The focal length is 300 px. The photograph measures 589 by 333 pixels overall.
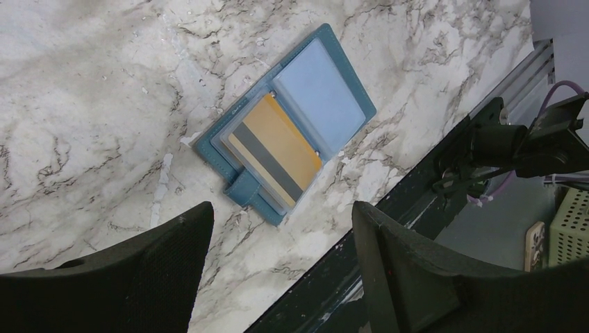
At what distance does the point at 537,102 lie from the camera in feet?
1.920

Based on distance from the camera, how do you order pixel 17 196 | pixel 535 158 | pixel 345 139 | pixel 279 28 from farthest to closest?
1. pixel 535 158
2. pixel 345 139
3. pixel 279 28
4. pixel 17 196

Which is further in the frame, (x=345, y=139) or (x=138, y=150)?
(x=345, y=139)

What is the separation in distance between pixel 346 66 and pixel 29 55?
0.230m

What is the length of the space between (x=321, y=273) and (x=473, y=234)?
328 millimetres

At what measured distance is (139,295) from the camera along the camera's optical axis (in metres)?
0.078

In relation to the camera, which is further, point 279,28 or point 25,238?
point 279,28

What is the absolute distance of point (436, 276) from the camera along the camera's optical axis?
6.3cm

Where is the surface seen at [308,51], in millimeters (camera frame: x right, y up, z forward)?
(10, 102, 257)

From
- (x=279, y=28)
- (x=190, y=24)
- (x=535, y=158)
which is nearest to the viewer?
(x=190, y=24)

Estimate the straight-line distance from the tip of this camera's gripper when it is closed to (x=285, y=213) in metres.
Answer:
0.125

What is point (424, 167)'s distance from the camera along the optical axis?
401mm

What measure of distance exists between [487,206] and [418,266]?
542 millimetres

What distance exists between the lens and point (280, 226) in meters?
0.283

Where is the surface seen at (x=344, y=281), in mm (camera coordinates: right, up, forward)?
(53, -127, 343)

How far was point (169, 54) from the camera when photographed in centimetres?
20.9

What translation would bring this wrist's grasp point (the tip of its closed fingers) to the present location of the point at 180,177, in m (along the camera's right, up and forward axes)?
(-0.080, 0.013, 0.075)

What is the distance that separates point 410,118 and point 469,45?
164mm

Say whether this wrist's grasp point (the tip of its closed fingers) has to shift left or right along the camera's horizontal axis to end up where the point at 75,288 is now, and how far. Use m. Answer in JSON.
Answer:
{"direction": "left", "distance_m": 0.034}

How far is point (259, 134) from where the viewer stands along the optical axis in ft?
0.783

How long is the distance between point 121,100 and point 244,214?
0.126 metres

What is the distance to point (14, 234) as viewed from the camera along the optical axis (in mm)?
175

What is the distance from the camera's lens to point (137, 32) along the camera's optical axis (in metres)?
0.196

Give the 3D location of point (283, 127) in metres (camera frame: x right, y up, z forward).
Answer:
(-0.012, 0.036, 0.253)

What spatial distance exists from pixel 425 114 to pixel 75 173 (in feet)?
1.220

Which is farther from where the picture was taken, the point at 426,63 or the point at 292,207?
the point at 426,63

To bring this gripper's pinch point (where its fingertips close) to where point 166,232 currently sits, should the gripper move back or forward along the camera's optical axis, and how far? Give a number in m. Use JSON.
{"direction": "back", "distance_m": 0.049}
